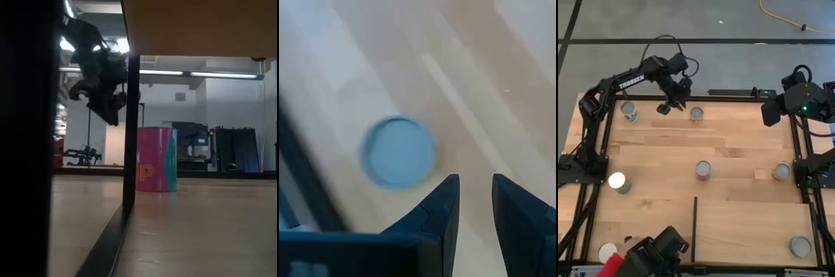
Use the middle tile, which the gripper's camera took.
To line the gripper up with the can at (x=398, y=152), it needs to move two inches left.
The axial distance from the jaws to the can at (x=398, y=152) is four inches.
